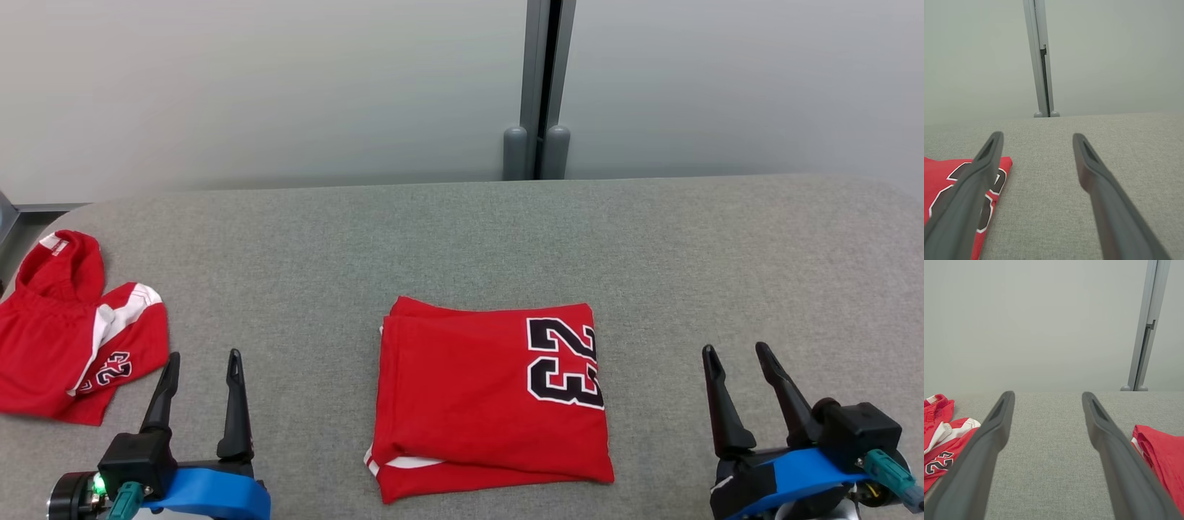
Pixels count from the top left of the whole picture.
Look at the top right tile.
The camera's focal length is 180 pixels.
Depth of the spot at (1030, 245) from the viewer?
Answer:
about 18.2 cm
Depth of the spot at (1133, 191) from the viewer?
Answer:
about 23.1 cm
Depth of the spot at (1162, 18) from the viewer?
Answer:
about 53.5 cm
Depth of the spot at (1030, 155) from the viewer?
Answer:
about 30.1 cm
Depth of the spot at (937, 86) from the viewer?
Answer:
about 71.3 cm
